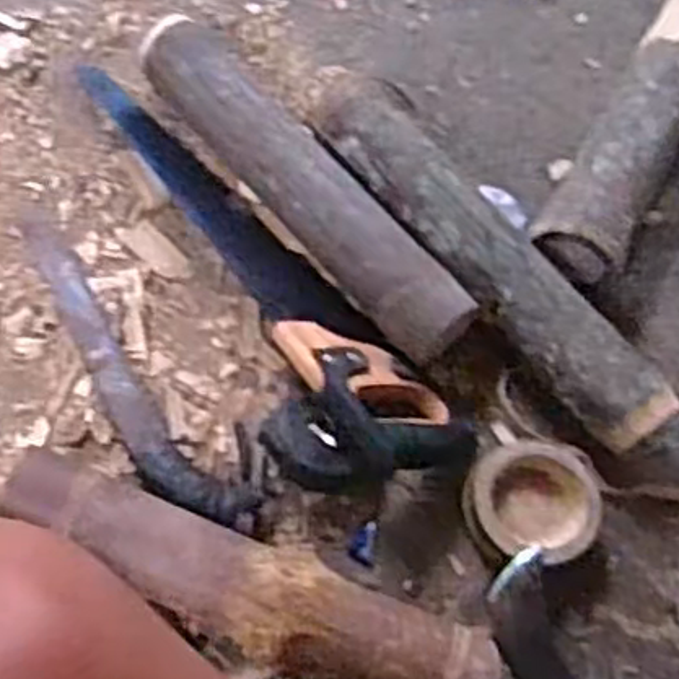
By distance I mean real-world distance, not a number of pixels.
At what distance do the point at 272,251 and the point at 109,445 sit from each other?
21.0 cm

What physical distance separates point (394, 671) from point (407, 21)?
586mm

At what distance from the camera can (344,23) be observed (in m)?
0.943

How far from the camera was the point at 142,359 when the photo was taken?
2.615ft

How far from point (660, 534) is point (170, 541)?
1.193 ft

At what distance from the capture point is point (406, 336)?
2.579 feet

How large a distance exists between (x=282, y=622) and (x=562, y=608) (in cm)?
20.7

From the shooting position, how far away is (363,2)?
956 mm

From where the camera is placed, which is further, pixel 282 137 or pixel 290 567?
pixel 282 137

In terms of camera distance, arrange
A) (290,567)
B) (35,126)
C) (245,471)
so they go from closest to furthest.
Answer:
1. (290,567)
2. (245,471)
3. (35,126)

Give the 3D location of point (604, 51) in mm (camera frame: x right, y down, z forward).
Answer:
(248, -272, 966)

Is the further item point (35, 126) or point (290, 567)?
point (35, 126)

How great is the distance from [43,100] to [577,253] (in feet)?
1.550

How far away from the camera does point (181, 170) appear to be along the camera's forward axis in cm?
87.2

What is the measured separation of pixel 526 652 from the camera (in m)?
0.732

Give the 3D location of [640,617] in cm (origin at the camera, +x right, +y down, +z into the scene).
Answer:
(21.1, 19.5, 76.6)

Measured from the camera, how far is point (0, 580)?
0.313m

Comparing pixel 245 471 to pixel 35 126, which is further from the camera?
pixel 35 126

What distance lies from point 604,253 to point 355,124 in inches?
8.74

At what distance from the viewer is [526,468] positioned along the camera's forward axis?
0.761 meters

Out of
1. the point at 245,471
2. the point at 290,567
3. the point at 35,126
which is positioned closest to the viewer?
the point at 290,567

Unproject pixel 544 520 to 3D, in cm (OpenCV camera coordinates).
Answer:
(14.4, 12.7, 75.9)

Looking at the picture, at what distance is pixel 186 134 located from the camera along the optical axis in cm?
89.2
